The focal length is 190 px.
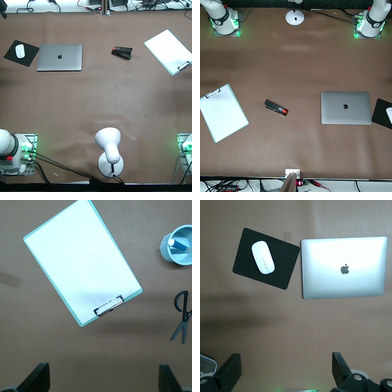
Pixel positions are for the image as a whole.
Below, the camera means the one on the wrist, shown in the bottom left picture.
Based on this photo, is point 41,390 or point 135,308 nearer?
point 41,390

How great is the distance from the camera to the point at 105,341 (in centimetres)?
58.0

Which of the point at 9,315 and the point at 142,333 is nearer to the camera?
the point at 142,333

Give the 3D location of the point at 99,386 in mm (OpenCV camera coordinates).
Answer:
(11, 301, 611)

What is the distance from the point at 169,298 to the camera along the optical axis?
52.6cm

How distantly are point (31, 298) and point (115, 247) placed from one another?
0.30m

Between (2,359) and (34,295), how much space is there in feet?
0.84

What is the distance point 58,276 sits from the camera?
0.57m

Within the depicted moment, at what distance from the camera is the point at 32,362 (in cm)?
63.2

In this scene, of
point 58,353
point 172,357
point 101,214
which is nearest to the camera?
point 101,214

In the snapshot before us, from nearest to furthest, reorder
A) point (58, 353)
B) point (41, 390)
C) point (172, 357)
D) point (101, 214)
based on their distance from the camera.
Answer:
point (41, 390), point (101, 214), point (172, 357), point (58, 353)

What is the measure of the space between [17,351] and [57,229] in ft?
1.33

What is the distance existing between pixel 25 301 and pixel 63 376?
10.71 inches

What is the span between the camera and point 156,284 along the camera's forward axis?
0.53m

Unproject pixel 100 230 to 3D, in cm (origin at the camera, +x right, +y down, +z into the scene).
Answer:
(1.3, -18.2, 52.5)

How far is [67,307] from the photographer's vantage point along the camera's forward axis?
1.903 ft

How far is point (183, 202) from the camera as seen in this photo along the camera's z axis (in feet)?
1.57

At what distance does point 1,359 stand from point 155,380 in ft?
1.68

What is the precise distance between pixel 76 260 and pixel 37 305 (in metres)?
0.19

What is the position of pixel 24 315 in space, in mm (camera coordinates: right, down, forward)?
(-220, 60, 606)

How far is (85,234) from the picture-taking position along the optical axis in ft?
1.75

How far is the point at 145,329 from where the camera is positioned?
1.814 feet

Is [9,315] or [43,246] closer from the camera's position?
[43,246]
